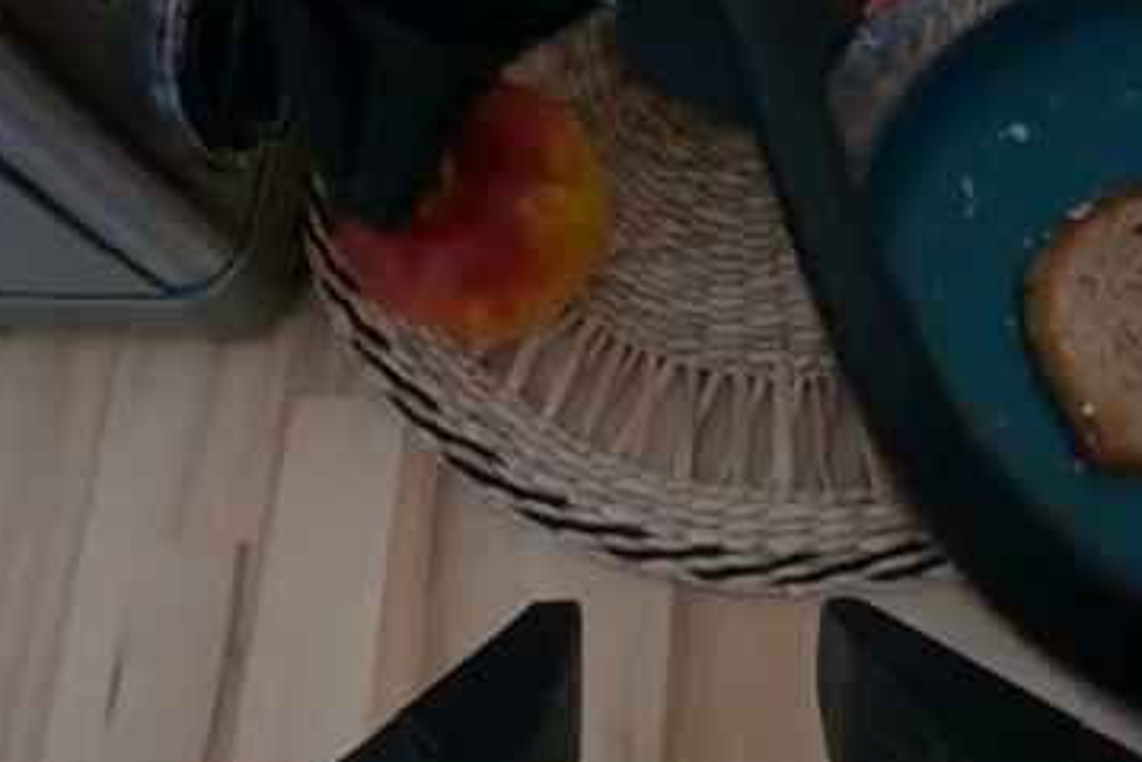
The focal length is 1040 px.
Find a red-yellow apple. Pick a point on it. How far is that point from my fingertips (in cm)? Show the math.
Where the fingertips would meet: at (717, 657), depth ≈ 11.0 cm
Red-yellow apple: at (480, 218), depth ≈ 26.5 cm
Ahead = object depth - fingertip depth = 26.5 - 11.0 = 15.5 cm
Right of the fingertips ≈ -4.6 cm
Down from the fingertips ≈ -8.5 cm
Distance = √(ahead² + right² + down²) = √(15.5² + (-4.6)² + (-8.5)²) = 18.3 cm
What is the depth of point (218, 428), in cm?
35.3
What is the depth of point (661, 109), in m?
0.346
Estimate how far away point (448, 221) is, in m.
0.265
